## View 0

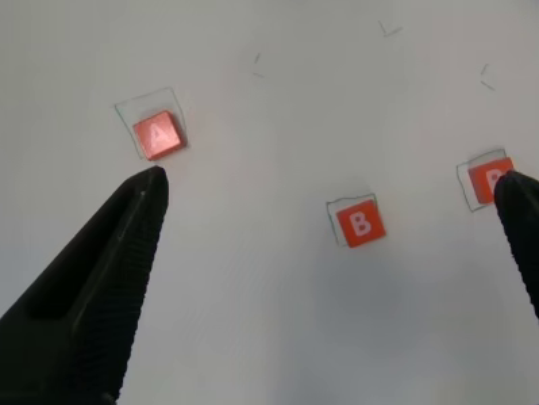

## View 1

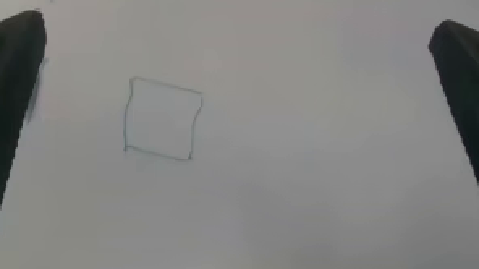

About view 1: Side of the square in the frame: left.
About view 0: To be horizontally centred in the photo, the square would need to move right.
